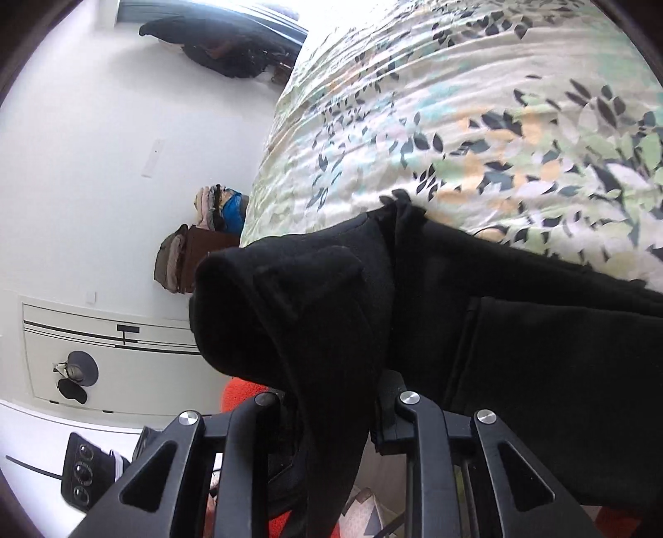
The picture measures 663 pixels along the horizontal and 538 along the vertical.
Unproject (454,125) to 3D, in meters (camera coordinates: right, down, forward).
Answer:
(0.151, -0.201, 0.250)

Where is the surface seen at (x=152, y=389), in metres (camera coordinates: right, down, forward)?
(-1.522, 0.873, 1.590)

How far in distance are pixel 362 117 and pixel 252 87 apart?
7.575 ft

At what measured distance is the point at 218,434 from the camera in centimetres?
6.6

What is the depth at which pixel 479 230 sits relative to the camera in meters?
0.22

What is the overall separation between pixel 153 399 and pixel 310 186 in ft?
7.14

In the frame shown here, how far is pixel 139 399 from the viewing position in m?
1.50

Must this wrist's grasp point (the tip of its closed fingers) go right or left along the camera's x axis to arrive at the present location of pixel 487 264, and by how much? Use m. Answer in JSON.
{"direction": "right", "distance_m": 0.130}

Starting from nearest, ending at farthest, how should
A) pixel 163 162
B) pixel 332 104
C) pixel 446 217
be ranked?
pixel 446 217
pixel 332 104
pixel 163 162

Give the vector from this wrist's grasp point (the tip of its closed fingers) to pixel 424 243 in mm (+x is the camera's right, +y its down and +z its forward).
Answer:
(84, -76, 103)

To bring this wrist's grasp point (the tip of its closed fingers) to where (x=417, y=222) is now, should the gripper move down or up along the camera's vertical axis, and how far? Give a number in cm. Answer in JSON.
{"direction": "up", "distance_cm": 10.1}

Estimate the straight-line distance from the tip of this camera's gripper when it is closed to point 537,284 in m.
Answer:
0.17

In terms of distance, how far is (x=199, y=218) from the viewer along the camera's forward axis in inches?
60.75

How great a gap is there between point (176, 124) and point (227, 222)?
42.11 inches

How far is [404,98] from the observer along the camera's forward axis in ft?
1.05

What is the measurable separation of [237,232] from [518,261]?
5.351ft

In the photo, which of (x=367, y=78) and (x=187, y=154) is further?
(x=187, y=154)

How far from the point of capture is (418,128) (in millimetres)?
294

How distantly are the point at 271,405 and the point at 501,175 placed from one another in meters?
0.28

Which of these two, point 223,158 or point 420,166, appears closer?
point 420,166

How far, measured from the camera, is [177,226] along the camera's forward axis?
162.5 cm

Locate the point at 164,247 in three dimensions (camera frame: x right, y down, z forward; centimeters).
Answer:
(-118.7, -26.0, 148.0)

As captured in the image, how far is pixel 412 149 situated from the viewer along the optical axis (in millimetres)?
300

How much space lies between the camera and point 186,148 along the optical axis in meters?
1.56

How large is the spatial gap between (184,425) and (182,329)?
211.7 cm

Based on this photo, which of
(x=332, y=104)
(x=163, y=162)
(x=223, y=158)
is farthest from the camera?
(x=223, y=158)
